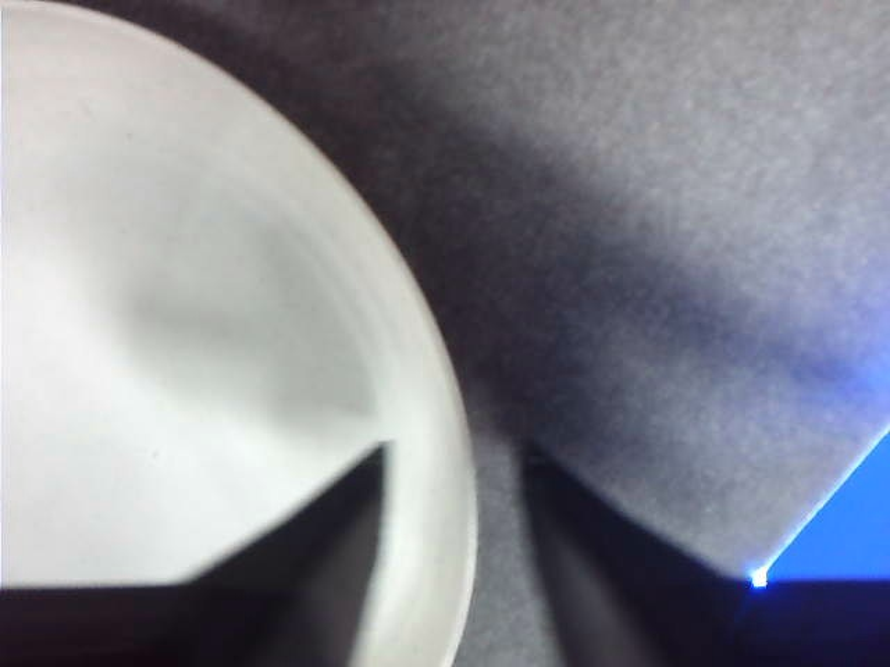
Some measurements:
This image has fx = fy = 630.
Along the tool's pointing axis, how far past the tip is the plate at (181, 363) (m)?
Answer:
0.014 m
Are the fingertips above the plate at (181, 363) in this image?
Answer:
no
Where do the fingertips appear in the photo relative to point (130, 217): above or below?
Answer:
below
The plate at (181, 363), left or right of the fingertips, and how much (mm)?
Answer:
left: 60 mm
